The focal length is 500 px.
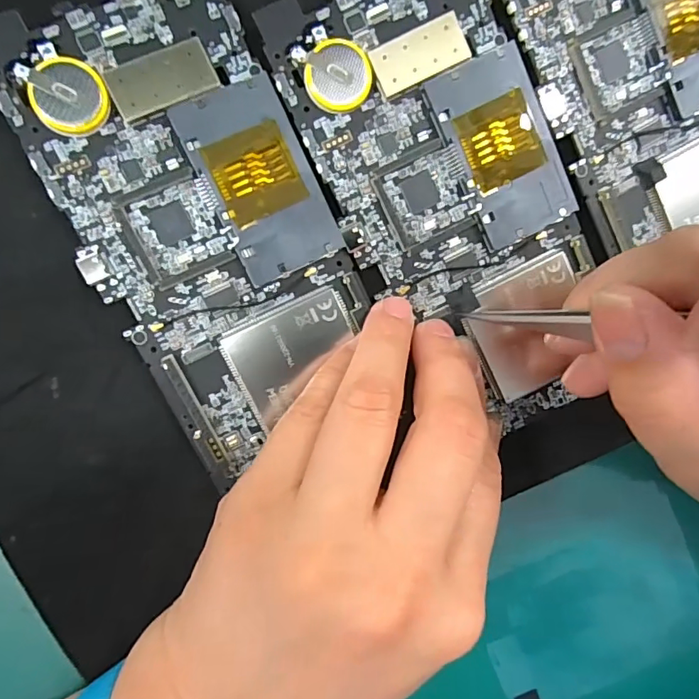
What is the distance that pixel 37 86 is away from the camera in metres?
0.148

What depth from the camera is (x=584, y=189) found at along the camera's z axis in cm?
17.0

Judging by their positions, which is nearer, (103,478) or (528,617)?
(103,478)

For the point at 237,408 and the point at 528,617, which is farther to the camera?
the point at 528,617

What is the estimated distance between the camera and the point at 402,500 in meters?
0.121

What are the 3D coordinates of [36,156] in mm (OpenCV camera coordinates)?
(-89, -55, 152)

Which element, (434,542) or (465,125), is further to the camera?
(465,125)

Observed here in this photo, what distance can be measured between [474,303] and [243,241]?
7.8 centimetres

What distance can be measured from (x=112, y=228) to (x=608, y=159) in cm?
16.4

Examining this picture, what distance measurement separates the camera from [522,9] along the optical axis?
0.159 meters

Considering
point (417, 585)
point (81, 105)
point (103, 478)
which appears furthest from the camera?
point (103, 478)

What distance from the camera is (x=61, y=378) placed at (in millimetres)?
167

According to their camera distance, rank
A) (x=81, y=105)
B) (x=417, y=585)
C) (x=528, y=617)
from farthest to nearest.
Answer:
(x=528, y=617)
(x=81, y=105)
(x=417, y=585)

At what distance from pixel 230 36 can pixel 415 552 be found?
0.157 m

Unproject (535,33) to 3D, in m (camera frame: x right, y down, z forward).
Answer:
(0.061, -0.103, 0.161)

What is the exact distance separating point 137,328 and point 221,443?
0.146 ft

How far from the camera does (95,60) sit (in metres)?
0.152

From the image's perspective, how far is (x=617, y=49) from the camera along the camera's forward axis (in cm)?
16.4

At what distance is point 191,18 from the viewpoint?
0.155 m

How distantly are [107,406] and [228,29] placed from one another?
0.123 metres

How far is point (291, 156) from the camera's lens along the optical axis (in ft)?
0.521

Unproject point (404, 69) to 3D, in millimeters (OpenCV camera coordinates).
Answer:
(17, -86, 156)

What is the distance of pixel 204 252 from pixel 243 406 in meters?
0.051
